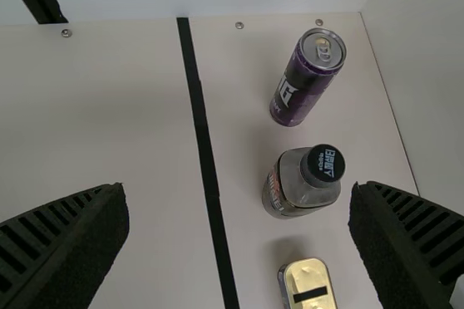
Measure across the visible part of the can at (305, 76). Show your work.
Actual span ≈ 5.3 cm
Edge pixels: (286, 67), (326, 87)
Span in pixels = √((326 - 286)² + (87 - 67)²) = 45 px
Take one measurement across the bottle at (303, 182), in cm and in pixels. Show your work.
Actual span ≈ 7.1 cm
Edge pixels: (298, 149), (308, 213)
Span in pixels = √((308 - 298)² + (213 - 149)²) = 65 px
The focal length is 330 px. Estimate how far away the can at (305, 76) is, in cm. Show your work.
Distance = focal length · actual span / span in pixels = 330 · 5.3 / 45 = 38.9 cm
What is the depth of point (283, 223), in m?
0.451
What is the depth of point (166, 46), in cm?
49.3
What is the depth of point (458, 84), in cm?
41.2
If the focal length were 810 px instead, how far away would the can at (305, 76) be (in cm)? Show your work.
Distance = focal length · actual span / span in pixels = 810 · 5.3 / 45 = 95.4 cm
